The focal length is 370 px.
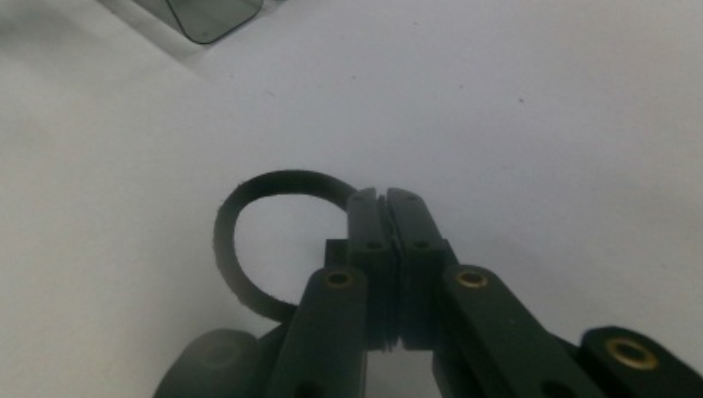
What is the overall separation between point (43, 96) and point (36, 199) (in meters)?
0.08

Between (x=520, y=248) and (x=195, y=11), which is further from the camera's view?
(x=195, y=11)

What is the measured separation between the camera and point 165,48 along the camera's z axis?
0.773 feet

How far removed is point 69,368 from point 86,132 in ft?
0.41

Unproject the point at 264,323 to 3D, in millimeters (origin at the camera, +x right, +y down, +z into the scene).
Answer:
(-27, 39, 116)

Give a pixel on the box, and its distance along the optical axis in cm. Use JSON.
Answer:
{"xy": [212, 12], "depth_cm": 22.1}

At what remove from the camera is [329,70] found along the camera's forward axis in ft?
0.67

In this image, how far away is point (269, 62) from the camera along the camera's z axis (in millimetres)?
215

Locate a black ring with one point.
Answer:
(243, 239)

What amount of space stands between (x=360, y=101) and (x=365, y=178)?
4.8 centimetres

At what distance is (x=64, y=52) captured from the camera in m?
0.25

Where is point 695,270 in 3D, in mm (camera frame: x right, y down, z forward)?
(116, 24, 126)

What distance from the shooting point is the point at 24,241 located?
164 millimetres

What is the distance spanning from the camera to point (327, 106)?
7.45 inches

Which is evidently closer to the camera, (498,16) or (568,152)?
(568,152)

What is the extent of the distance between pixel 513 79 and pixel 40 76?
0.29 m

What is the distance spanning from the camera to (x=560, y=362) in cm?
5.1

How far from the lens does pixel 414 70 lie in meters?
0.20

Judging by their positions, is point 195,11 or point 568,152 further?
point 195,11
